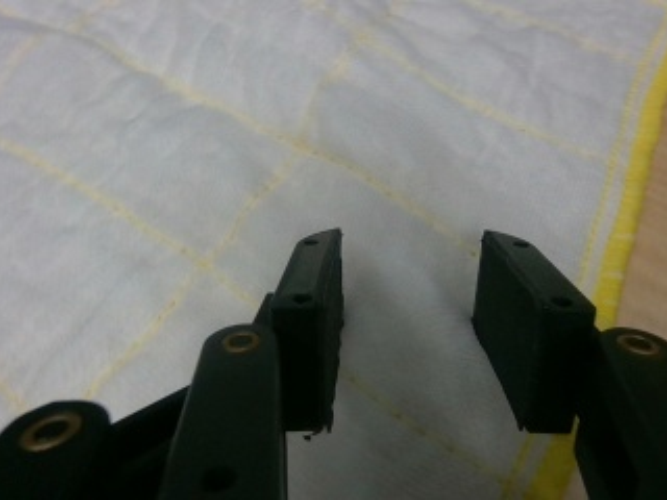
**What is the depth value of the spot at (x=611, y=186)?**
125 mm.

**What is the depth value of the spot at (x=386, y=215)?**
124 mm.

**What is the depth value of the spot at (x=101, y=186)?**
134 mm.

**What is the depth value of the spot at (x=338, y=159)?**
133 mm.

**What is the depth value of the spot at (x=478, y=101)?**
141 mm.

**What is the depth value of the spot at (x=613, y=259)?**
115 mm.

